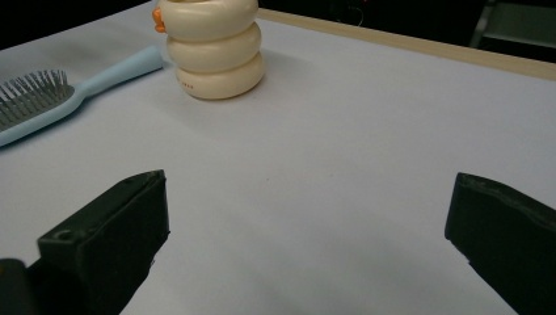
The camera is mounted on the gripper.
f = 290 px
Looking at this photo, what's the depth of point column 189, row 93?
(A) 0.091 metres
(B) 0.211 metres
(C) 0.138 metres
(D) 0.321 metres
D
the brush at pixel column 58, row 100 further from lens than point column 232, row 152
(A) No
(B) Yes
B
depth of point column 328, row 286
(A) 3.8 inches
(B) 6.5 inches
B
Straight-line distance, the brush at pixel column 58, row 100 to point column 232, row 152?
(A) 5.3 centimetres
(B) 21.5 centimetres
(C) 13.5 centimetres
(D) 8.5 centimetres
B
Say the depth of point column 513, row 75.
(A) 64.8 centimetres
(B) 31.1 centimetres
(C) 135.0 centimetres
B
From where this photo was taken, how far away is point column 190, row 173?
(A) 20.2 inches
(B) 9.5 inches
B
